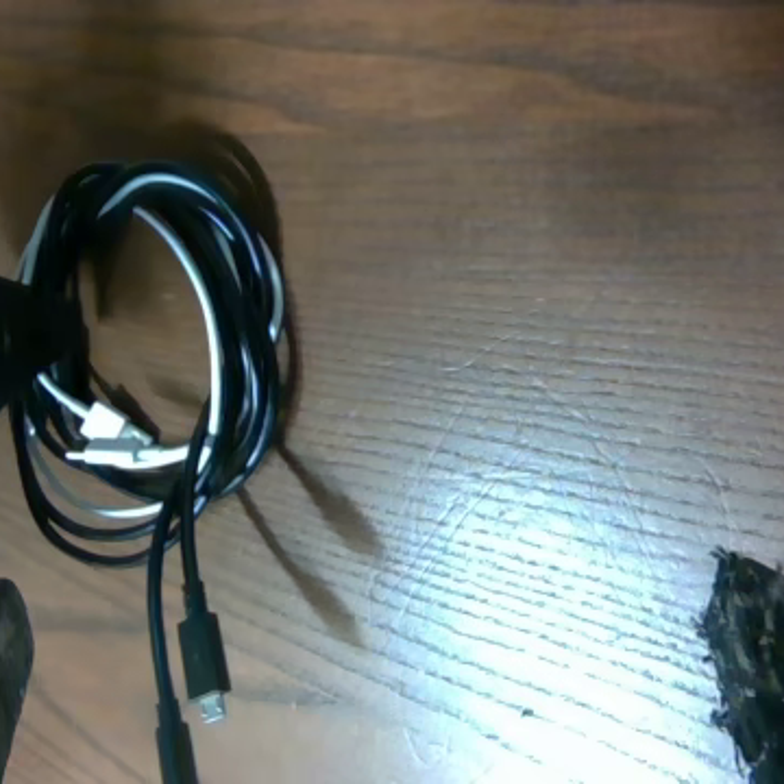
<question>What distance lies between the black plug seen at x=207, y=639 and the tips of the gripper? [inches] A rough figure will do.</question>
<answer>5 in</answer>
